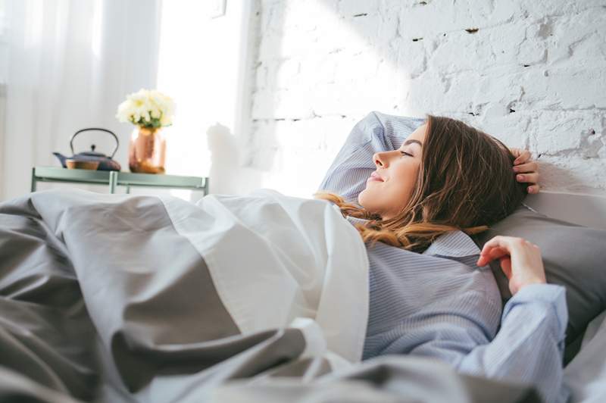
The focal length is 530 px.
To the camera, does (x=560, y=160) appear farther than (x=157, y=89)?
No

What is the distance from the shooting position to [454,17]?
1587mm

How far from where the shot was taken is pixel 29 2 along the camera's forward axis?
2361 mm

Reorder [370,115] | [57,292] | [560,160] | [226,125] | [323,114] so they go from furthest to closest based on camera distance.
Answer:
[226,125], [323,114], [370,115], [560,160], [57,292]

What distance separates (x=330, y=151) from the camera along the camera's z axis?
197cm

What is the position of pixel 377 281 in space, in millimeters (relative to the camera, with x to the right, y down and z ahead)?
(138, 148, 979)

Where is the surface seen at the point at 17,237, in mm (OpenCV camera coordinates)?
(-480, 61, 891)

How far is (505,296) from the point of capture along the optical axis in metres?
1.02

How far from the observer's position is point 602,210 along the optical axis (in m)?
1.24

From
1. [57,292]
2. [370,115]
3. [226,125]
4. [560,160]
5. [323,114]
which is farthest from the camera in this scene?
[226,125]

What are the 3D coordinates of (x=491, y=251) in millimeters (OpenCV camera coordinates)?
(362, 97, 1018)

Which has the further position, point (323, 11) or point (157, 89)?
point (157, 89)

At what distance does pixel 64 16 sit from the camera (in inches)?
96.6

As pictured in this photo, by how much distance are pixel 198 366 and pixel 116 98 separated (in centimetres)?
229

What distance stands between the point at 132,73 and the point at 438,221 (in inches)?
78.7

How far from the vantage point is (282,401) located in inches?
16.7

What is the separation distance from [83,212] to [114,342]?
0.35m

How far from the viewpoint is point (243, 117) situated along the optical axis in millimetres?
2338

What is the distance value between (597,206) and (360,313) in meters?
0.75

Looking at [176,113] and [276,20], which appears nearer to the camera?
[276,20]

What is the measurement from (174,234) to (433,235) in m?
0.55

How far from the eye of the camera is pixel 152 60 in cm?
271

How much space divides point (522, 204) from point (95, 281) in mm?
1038
